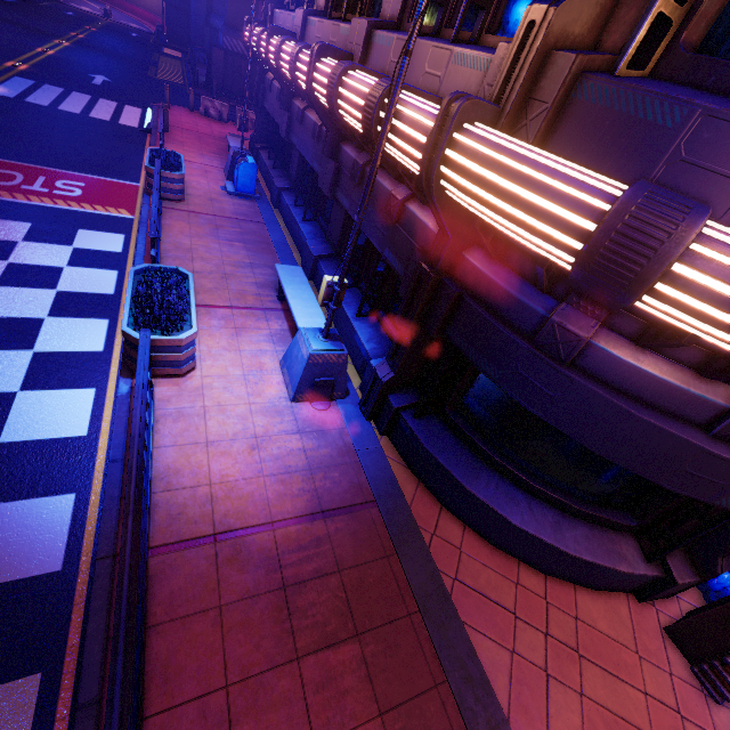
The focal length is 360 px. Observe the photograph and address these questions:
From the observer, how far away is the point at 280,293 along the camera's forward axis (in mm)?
8734

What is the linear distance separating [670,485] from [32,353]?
29.6 feet

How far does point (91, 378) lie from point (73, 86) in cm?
2105

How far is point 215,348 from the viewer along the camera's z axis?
6.93 m

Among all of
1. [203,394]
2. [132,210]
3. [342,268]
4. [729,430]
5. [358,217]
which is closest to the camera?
[729,430]

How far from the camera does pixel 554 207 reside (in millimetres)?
3039

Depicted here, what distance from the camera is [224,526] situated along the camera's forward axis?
4.60 m

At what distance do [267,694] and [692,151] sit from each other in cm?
607

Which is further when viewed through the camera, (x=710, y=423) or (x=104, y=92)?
(x=104, y=92)

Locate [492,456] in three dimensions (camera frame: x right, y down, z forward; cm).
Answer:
(193, 140, 555)

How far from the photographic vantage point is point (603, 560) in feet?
16.8

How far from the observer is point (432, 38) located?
18.8 feet

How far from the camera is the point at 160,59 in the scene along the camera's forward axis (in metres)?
32.4

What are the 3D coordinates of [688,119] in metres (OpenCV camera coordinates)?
(2.51, -1.91, 2.84)

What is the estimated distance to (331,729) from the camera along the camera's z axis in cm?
351

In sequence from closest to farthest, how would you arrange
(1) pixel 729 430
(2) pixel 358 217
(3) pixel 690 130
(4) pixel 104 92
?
(3) pixel 690 130 < (1) pixel 729 430 < (2) pixel 358 217 < (4) pixel 104 92

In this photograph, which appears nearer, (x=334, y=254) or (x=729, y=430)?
(x=729, y=430)

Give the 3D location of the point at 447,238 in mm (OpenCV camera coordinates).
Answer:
(1073, -1635, 4734)

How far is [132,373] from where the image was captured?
5.94 metres

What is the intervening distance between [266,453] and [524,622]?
421cm

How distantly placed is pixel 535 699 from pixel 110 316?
8815 mm

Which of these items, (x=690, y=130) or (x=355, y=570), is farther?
(x=355, y=570)

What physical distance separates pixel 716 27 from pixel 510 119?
170 centimetres
